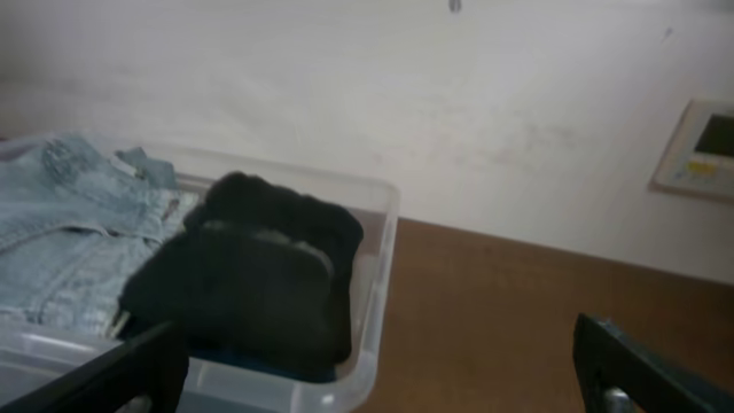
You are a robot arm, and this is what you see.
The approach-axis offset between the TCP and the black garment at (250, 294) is 0.096 m.
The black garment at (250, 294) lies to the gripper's left.
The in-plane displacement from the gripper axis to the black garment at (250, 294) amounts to 0.064 m to the left and 0.061 m down.
